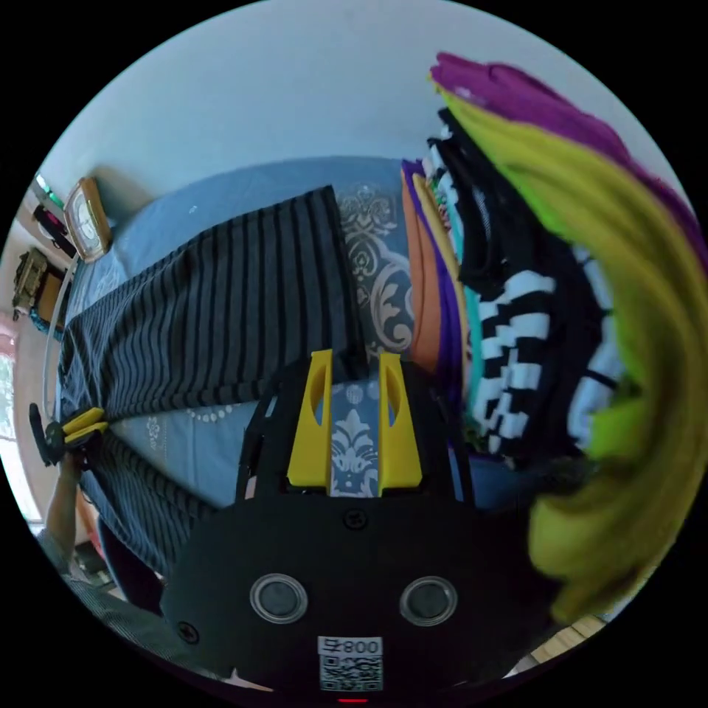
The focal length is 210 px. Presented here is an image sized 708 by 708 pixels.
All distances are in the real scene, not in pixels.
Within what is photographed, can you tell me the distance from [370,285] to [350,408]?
147 mm

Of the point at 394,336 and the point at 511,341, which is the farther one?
the point at 394,336

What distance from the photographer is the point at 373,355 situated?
22.7cm

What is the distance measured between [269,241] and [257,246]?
1.8cm

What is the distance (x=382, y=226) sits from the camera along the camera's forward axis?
25.5 centimetres

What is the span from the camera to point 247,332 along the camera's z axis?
0.734ft

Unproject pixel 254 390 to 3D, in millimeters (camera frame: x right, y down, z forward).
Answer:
(-112, 33, 208)

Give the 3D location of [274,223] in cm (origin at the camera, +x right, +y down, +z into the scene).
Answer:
(-11.9, -19.6, 24.6)

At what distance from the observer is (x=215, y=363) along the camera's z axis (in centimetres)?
22.0

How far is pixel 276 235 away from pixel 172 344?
0.709 feet

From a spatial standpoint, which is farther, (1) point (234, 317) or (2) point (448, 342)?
(1) point (234, 317)

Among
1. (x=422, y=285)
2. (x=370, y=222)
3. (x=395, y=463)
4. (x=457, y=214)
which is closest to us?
(x=395, y=463)

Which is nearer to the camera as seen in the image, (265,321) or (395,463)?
(395,463)

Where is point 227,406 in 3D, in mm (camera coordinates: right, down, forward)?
(-161, 57, 224)

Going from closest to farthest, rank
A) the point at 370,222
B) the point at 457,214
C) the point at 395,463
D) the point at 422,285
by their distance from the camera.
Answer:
the point at 395,463
the point at 457,214
the point at 422,285
the point at 370,222

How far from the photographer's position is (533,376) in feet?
0.202

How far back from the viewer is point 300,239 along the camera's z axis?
238 millimetres

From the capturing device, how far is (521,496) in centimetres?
18.3

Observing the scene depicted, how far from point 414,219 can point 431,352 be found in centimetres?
17.4

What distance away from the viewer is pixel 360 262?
0.247 meters

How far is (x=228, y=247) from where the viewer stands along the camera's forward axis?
244 millimetres

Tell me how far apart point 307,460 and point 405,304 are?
0.213 m

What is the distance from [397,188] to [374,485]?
1.395 ft
